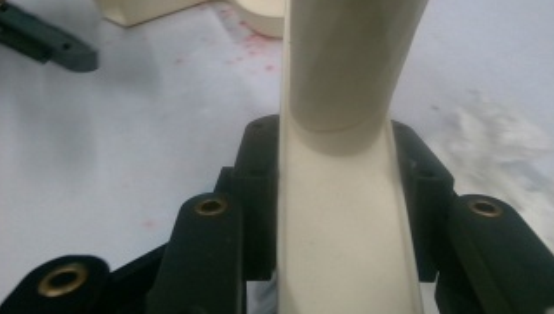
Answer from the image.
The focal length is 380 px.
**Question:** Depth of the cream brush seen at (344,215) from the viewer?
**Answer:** approx. 80 millimeters

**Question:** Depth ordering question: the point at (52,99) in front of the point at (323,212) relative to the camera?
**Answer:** no

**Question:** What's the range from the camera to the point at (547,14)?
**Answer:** approx. 234 millimeters

